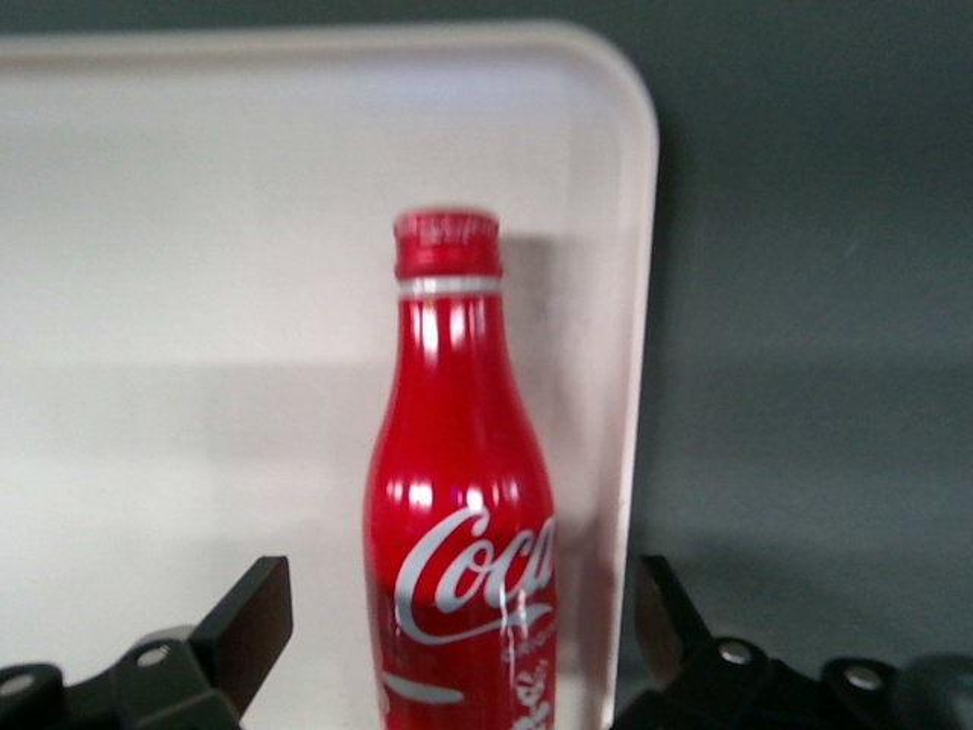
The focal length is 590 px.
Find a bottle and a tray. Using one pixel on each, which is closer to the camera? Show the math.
Bottle: at (461, 502), depth ≈ 13.9 cm
Tray: at (213, 244), depth ≈ 21.2 cm
Compare the depths: 13.9 < 21.2
Closer: bottle
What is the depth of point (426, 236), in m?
0.146
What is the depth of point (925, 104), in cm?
16.8
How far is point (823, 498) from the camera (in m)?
0.180
